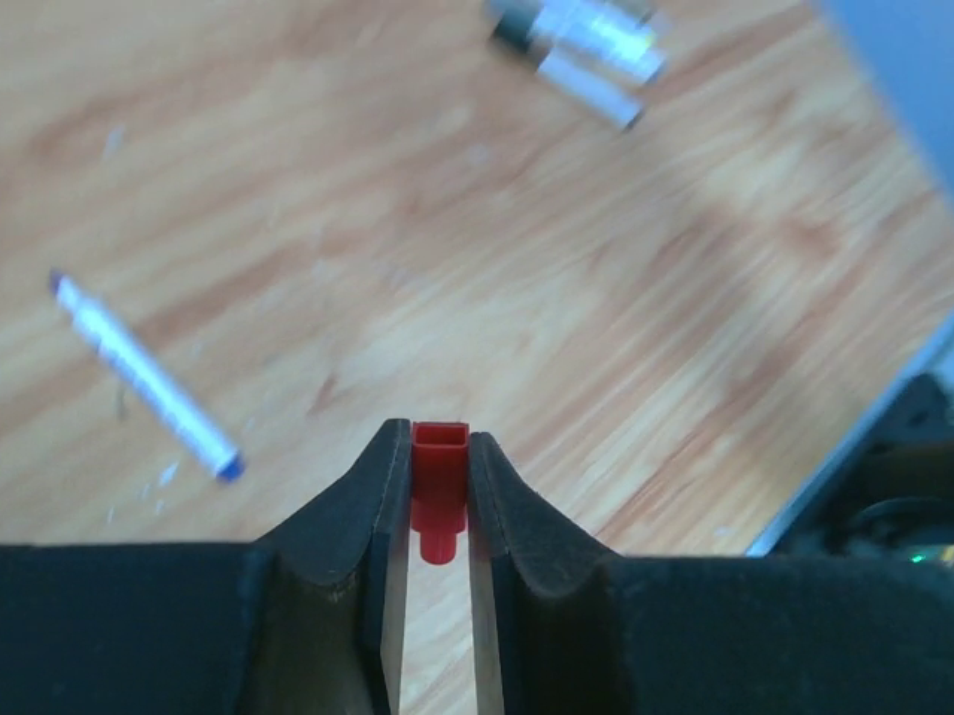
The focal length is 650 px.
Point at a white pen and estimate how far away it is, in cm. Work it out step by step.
Position in the image: (94, 323)
Opposite edges: (51, 277), (240, 474)
Span in the image = √((240 - 51)² + (474 - 277)²) = 273 px
Real span ≈ 11.4 cm
Distance from the camera = focal length · real span / span in the image = 650 · 11.4 / 273 = 27.1 cm
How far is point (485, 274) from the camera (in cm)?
34.2
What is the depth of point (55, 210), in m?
0.273
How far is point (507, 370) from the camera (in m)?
0.334
